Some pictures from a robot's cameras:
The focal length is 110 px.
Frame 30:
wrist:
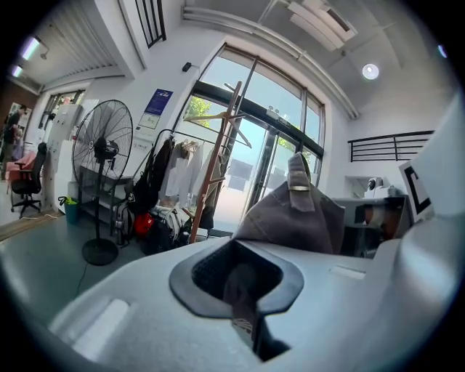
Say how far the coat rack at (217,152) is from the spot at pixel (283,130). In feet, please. 7.3
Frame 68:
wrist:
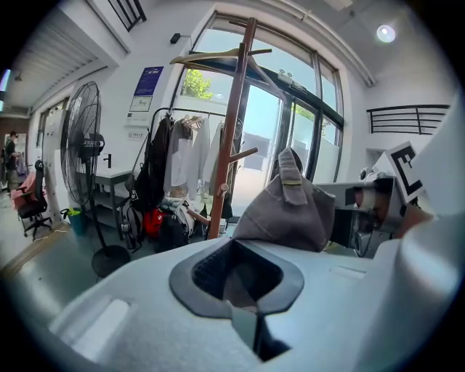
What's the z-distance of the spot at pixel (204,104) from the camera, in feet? 4.4
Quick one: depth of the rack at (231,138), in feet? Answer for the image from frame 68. 0.9
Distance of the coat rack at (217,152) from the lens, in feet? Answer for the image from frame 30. 1.8
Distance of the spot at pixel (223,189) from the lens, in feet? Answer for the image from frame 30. 6.2
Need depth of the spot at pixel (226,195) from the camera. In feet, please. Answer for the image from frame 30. 6.3
